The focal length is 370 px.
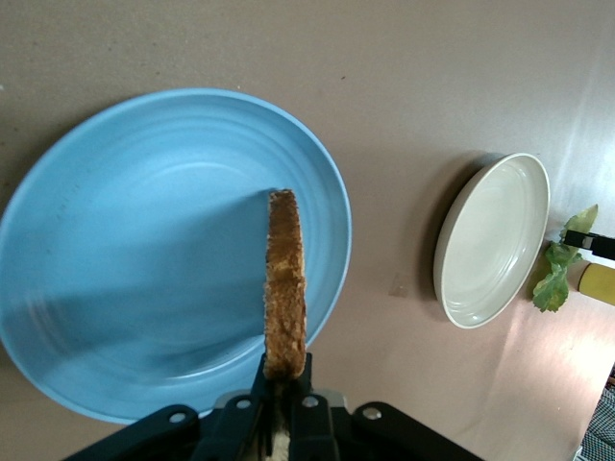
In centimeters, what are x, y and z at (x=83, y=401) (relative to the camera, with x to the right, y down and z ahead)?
(-12.0, 8.8, 19.4)

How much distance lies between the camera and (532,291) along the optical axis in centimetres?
56.7

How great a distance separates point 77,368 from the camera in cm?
19.5

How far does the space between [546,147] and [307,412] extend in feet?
1.570

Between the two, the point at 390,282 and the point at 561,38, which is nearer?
the point at 390,282

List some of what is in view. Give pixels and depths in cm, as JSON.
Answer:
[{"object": "blue plate", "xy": [126, 250], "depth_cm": 19.9}]

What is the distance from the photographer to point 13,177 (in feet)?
0.560

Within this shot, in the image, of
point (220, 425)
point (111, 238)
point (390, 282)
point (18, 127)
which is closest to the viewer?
point (220, 425)

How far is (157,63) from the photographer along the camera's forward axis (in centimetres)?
19.0

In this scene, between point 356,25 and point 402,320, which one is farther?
point 402,320

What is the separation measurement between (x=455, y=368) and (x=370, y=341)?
0.196 meters

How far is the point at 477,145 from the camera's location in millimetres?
370

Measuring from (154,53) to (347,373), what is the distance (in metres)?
0.306

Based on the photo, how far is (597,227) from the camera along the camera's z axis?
0.654 meters

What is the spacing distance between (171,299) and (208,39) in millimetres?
148

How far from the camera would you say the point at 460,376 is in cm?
50.6

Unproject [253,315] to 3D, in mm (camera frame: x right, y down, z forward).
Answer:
(-39, 56, 256)

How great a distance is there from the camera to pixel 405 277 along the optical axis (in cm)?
36.7
